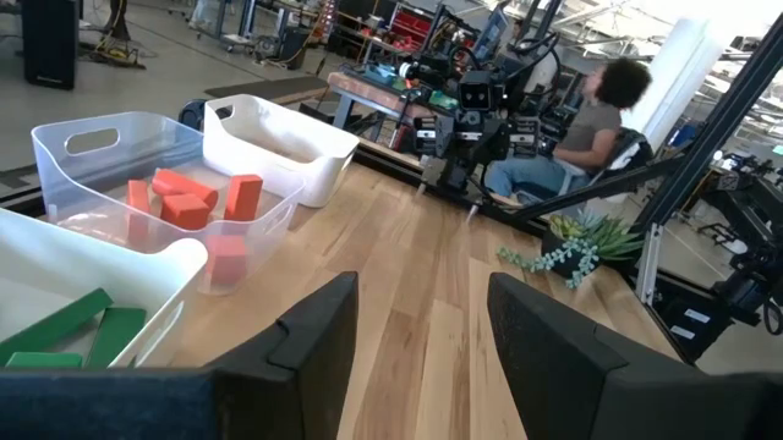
<question>Sideways and up-down adjustment to point the claw at the green bar located at (22, 359)?</question>
<answer>left 8.0 in, down 3.2 in</answer>
<question>Say the move that gets the fingers lined up with the green block located at (42, 335).</question>
<answer>left 8.5 in, down 3.3 in</answer>
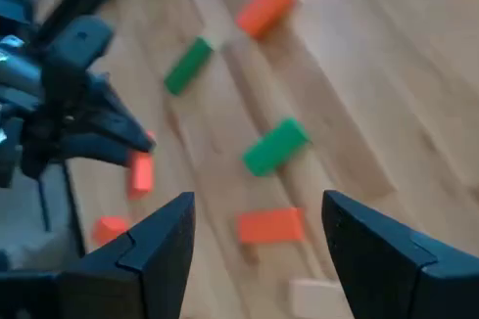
<question>Sideways and up-down adjustment to point the claw at the red block located at (272, 226)?</question>
<answer>right 1.1 in, down 4.6 in</answer>
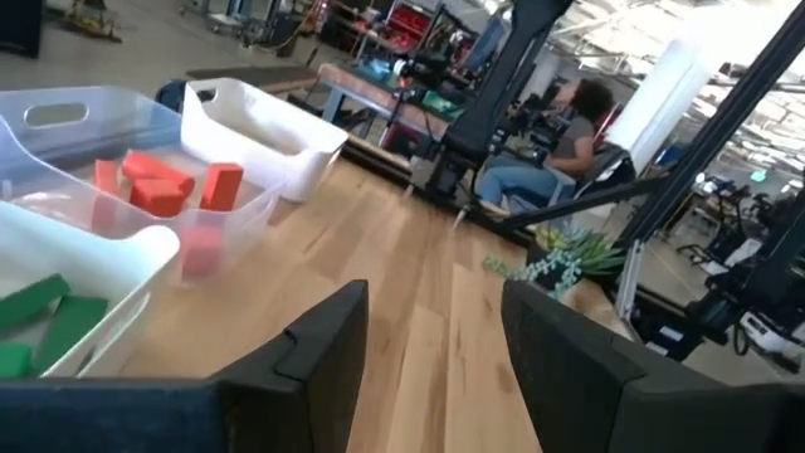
<question>Sideways and up-down adjustment to point the claw at the green block located at (27, 302)?</question>
<answer>left 9.1 in, down 2.6 in</answer>
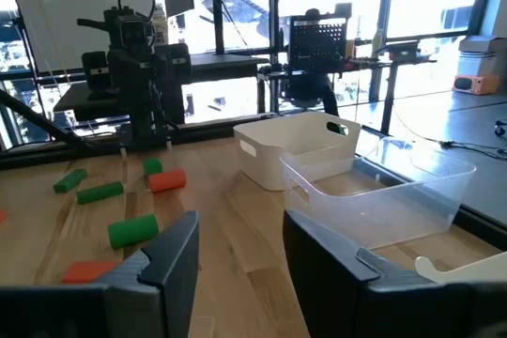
<question>Sideways and up-down adjustment to point the claw at the green cylinder located at (131, 231)?</question>
<answer>left 4.6 in, down 6.0 in</answer>
